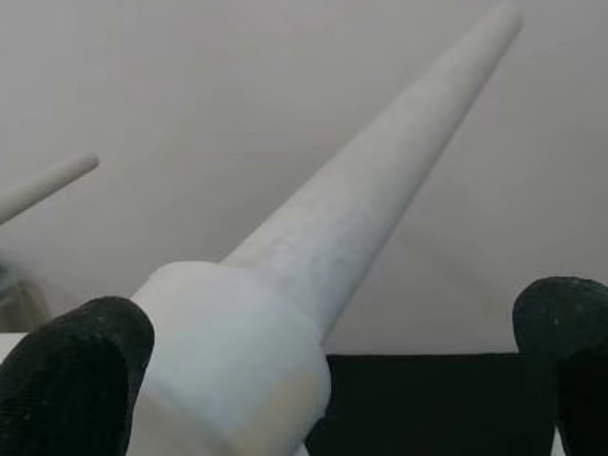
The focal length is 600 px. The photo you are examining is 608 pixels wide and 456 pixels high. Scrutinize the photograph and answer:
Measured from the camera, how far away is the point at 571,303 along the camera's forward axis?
8.6 cm

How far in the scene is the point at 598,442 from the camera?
78mm

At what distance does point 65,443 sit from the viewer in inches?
2.66

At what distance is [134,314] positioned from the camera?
0.320 feet

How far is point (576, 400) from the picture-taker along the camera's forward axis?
0.08m
